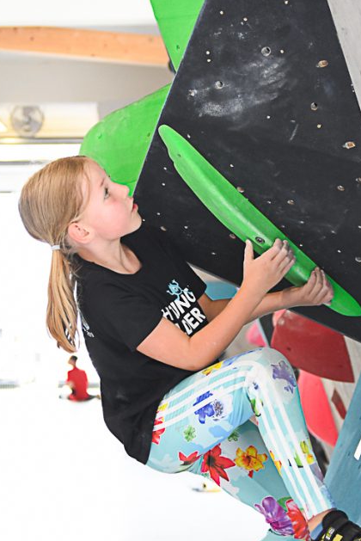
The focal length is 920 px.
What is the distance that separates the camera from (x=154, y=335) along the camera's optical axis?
175 cm

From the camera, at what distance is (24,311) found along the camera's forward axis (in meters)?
14.2

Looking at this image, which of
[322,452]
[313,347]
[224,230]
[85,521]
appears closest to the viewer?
[224,230]

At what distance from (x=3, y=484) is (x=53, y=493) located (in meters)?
0.43

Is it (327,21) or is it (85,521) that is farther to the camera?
(85,521)

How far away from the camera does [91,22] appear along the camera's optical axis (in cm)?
711

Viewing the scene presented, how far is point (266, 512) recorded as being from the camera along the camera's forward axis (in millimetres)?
1840

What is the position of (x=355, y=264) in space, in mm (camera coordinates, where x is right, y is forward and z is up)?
(289, 1533, 10)

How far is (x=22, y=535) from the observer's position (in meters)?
4.31

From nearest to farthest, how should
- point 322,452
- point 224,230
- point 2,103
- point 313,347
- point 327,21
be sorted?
point 327,21 < point 224,230 < point 313,347 < point 322,452 < point 2,103

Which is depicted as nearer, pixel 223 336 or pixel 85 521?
pixel 223 336

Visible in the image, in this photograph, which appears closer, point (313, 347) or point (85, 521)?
point (313, 347)

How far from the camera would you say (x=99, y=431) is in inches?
332

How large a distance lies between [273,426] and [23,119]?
8449 millimetres

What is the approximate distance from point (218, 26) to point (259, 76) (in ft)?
0.28

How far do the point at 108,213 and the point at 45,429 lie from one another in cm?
705

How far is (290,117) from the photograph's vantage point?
1.28 metres

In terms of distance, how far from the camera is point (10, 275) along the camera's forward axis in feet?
46.5

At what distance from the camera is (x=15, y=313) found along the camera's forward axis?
46.6 feet

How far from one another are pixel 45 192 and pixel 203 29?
0.70m

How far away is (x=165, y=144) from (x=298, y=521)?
0.80 m

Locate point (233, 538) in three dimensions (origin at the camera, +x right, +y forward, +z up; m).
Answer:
(0.25, 4.24, -1.24)

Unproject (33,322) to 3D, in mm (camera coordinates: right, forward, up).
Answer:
(-2300, 14293, -818)
